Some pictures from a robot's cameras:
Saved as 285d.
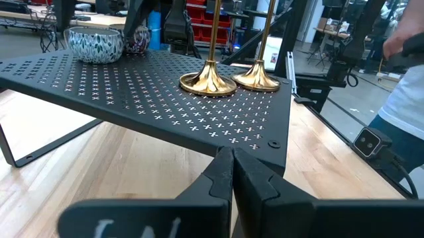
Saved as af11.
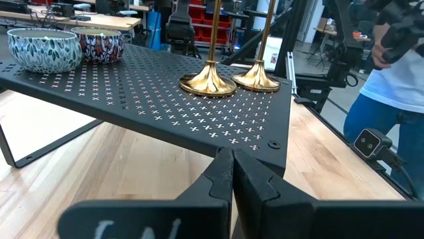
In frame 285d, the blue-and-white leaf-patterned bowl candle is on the left.
